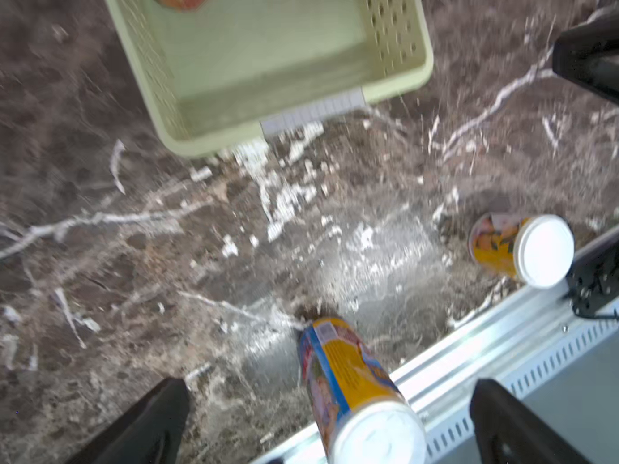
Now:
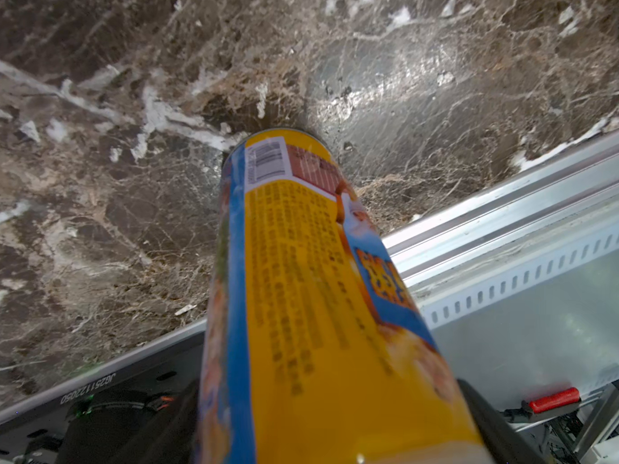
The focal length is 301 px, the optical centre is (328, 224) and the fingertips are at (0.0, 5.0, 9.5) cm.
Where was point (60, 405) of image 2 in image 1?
out of view
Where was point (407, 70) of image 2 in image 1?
[380, 286]
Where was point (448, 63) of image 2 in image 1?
[398, 282]
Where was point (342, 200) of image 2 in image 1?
[359, 345]
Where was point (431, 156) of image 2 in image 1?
[402, 324]
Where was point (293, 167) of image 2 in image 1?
[337, 333]
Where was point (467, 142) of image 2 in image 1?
[419, 315]
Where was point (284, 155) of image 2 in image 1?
[333, 329]
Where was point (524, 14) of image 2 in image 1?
[425, 260]
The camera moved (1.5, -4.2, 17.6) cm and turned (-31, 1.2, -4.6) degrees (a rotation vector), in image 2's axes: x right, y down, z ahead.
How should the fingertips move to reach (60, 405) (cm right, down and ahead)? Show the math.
Same point in image 1: out of view, so can't triangulate
Estimated depth ≈ 22.1 cm
Right of the camera ≈ -19.7 cm
Down from the camera ≈ 12.5 cm
From the fingertips = (right, down, depth) - fingertips = (-19.7, 12.5, 22.1) - (0.0, 5.0, 9.5) = (-19.7, 7.5, 12.6) cm
Between the fingers? no
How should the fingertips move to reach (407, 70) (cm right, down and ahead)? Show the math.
Same point in image 1: (380, 286)
Lens distortion: small, but non-square pixels can throw off triangulation
Estimated depth ≈ 14.6 cm
Right of the camera ≈ 3.8 cm
Down from the camera ≈ -7.0 cm
From the fingertips = (right, down, depth) - fingertips = (3.8, -7.0, 14.6) - (0.0, 5.0, 9.5) = (3.8, -12.0, 5.1) cm
Between the fingers? no
